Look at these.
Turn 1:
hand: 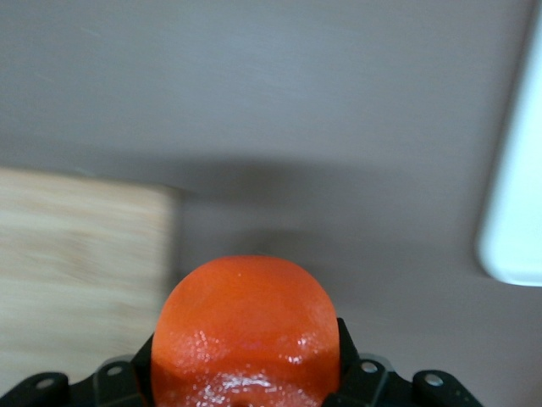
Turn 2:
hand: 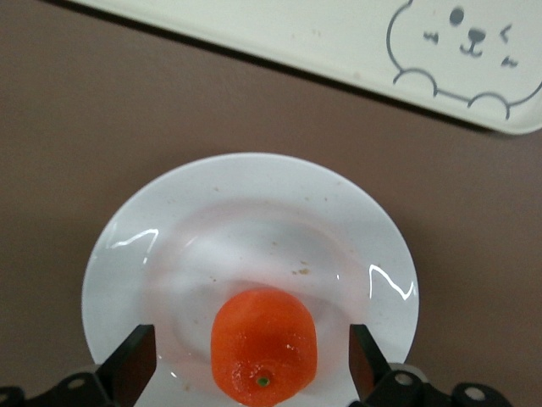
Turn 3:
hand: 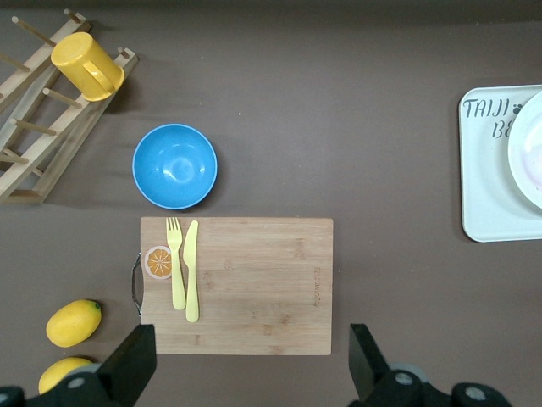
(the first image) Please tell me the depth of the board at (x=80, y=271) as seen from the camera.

0.223 m

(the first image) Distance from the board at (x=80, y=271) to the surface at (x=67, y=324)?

0.043 m

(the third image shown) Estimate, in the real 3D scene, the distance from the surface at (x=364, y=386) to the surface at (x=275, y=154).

0.477 m

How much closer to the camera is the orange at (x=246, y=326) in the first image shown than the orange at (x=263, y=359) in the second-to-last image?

0.081 m

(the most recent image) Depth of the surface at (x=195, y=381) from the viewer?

0.580 m

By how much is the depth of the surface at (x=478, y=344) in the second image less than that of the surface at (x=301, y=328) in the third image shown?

0.292 m

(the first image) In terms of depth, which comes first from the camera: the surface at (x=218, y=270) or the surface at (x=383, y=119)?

The surface at (x=218, y=270)

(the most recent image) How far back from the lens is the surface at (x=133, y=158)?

0.566 m

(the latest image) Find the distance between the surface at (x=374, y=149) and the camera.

0.571 m

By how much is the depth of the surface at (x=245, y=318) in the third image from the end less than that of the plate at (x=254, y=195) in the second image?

0.099 m

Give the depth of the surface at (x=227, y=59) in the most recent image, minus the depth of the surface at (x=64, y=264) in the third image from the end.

0.346 m

